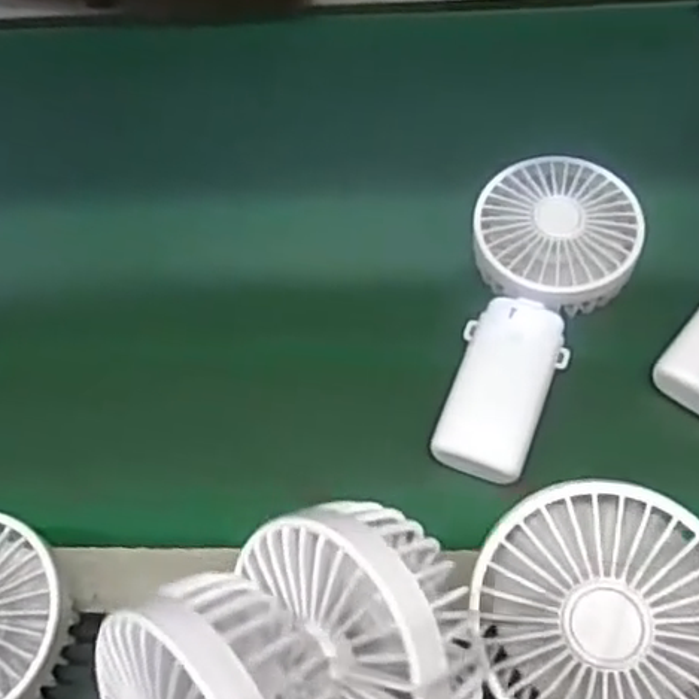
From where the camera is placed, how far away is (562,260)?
0.467 meters

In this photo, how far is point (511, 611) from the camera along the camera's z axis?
335 mm

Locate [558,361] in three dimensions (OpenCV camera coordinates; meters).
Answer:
(0.106, 0.005, 0.459)

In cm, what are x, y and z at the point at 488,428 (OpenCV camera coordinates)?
(6.7, 3.8, 44.1)

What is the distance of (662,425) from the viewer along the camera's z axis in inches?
18.31

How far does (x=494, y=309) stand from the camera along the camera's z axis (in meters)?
0.466

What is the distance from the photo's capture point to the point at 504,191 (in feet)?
1.600

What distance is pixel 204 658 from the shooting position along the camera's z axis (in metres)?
0.247

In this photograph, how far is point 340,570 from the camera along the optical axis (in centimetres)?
27.8

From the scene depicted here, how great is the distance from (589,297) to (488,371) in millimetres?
68

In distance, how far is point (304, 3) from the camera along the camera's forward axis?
63.3cm

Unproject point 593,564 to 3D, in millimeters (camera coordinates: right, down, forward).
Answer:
(81, 71, 303)

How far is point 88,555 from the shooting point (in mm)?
458
